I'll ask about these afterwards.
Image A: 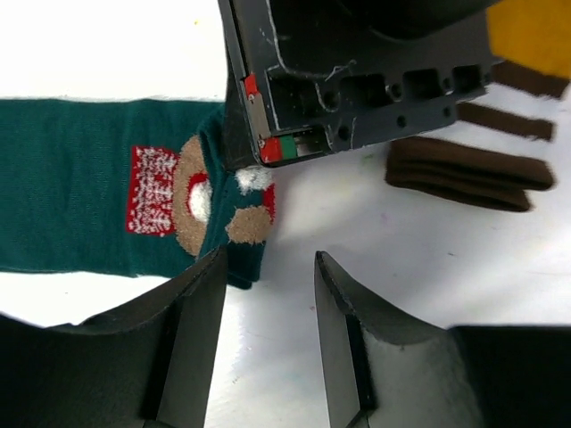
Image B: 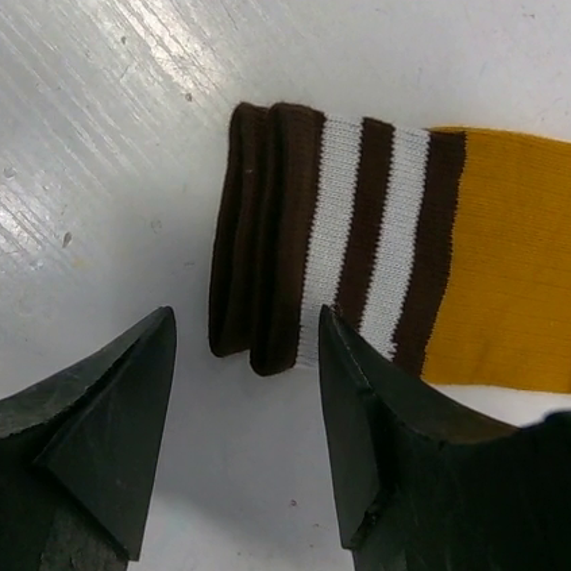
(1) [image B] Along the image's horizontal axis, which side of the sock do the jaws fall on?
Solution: left
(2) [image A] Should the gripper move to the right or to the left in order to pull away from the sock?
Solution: right
